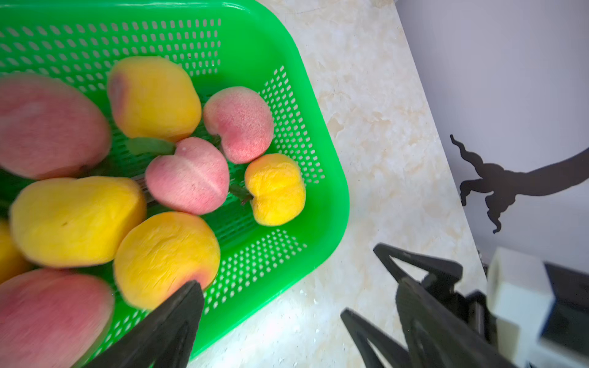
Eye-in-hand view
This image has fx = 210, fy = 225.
Robot, how far are your fingertips from the green basket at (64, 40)? Roughly is fine. Answer: 225mm.
What lateral offset separates the peach at (54, 125) from the gripper's fingertips? Roughly is fine. Answer: 166mm left.
Give the up/down error between the gripper's forward axis and the peach at (54, 125), measured in the wrist camera view. Roughly is fine. Answer: 54mm up.
Robot self-check: advance 100mm in gripper direction; still short of the peach at (54, 125)? Answer: No.
